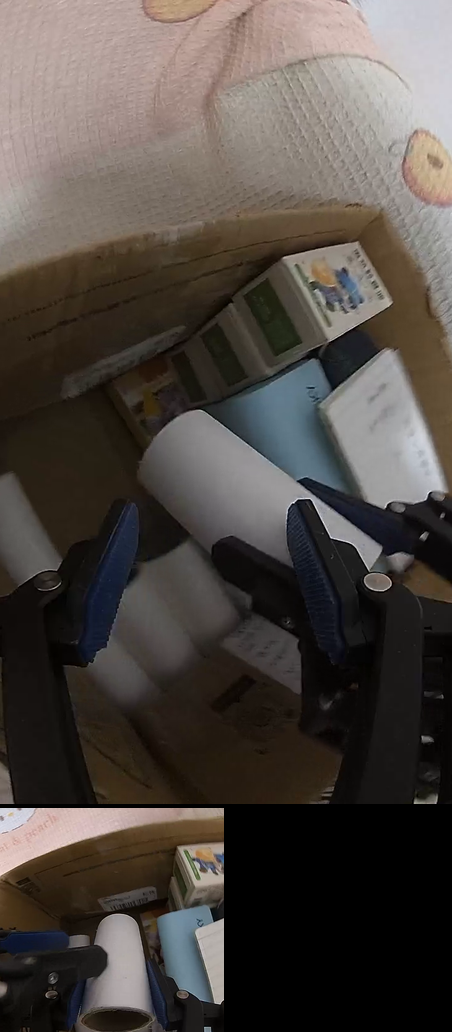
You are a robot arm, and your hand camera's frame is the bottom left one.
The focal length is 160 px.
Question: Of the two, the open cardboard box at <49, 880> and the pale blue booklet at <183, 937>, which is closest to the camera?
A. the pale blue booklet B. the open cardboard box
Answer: A. the pale blue booklet

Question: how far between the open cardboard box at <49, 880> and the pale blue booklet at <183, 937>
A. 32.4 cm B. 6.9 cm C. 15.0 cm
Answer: C. 15.0 cm

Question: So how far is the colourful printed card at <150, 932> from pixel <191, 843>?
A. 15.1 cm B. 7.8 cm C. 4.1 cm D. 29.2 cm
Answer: A. 15.1 cm

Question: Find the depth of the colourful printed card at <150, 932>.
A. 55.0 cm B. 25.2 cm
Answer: B. 25.2 cm

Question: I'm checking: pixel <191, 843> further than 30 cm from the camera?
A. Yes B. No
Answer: B. No

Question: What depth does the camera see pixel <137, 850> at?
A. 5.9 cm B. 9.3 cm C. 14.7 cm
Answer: C. 14.7 cm

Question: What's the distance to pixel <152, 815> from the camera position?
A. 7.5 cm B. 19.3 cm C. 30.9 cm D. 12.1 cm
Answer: C. 30.9 cm

